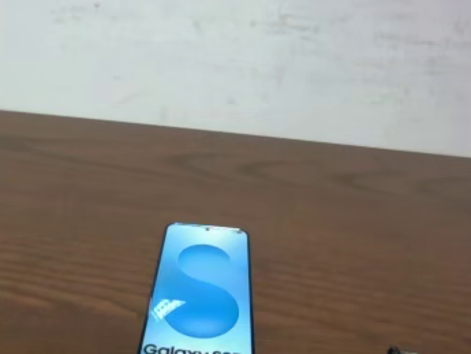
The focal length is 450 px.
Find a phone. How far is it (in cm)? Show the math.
Pixel: (198, 328)
Edge pixels: (151, 296), (251, 307)
Size in pixels = sqrt((251 - 151)^2 + (307 - 296)^2) = 101 px
Physical size: about 7.4 cm
Distance from the camera = focal length * physical size / size in pixels = 450 * 7.4 / 101 = 33.0 cm
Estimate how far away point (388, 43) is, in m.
0.52
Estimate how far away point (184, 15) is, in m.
0.52
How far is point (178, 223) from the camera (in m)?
0.42
